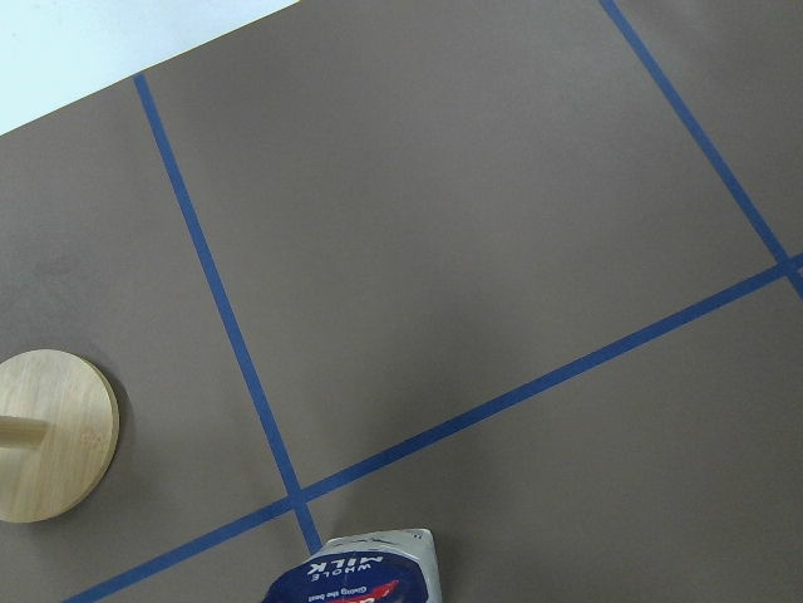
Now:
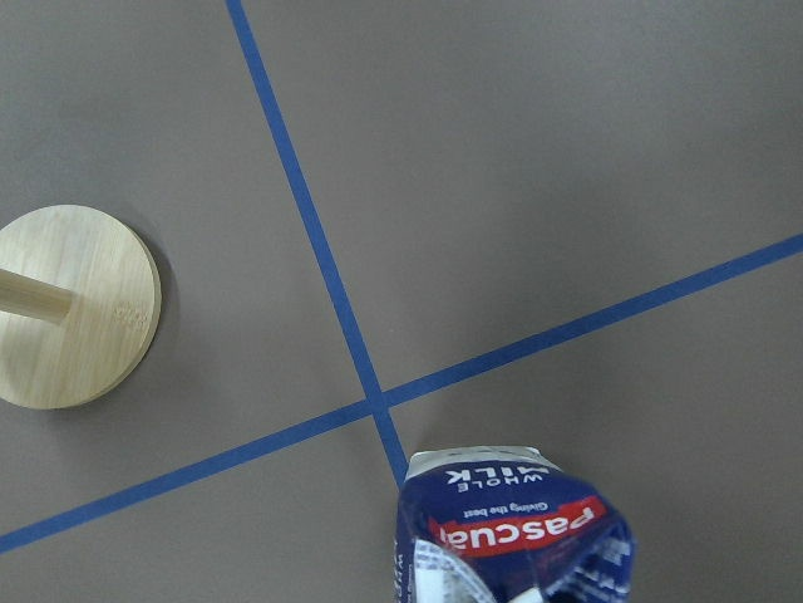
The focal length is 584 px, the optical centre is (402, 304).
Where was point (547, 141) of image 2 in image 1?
[427, 269]
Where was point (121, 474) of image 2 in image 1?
[88, 574]
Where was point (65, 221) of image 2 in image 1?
[40, 363]
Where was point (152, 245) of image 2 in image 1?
[111, 377]
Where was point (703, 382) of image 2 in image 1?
[563, 463]
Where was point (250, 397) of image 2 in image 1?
[193, 501]
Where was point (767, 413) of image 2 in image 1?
[617, 486]
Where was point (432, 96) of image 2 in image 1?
[333, 238]
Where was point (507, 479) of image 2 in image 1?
[347, 568]
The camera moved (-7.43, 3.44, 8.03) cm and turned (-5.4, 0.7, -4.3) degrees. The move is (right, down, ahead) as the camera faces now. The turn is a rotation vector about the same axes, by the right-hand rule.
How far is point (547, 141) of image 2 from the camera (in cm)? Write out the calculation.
Same point in image 1: (427, 269)
Lens distortion: small
Corrected for the turn = (427, 269) rotated by (5.4, -0.7, 4.3) degrees = (425, 215)
Parallax in x = 425 − 547 = -122 px
Pixels from centre = 425 − 402 = 23 px
Depth = (focal length × move right − pixels from centre × move ahead) ÷ parallax = (584 × (-7.43) − 23 × 8.03) ÷ (-122) = (-4339.12 − 184.69) ÷ (-122) = -4523.81 ÷ (-122) = 37.1 cm
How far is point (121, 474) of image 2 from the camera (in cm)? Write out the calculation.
Same point in image 1: (88, 574)
Lens distortion: small
Corrected for the turn = (88, 574) rotated by (5.4, -0.7, 4.3) degrees = (73, 488)
Parallax in x = 73 − 121 = -48 px
Pixels from centre = 73 − 402 = -329 px
Depth = (focal length × move right − pixels from centre × move ahead) ÷ parallax = (584 × (-7.43) − (-329) × 8.03) ÷ (-48) = (-4339.12 − (-2641.87)) ÷ (-48) = -1697.25 ÷ (-48) = 35.4 cm
